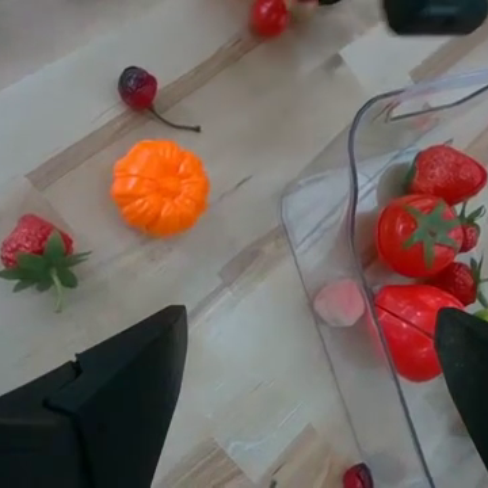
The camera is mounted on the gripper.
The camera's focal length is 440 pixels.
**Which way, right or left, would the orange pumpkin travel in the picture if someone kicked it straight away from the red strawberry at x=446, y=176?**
left

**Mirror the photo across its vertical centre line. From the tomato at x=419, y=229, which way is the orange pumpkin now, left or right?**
right

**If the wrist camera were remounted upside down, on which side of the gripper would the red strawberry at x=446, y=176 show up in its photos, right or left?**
left

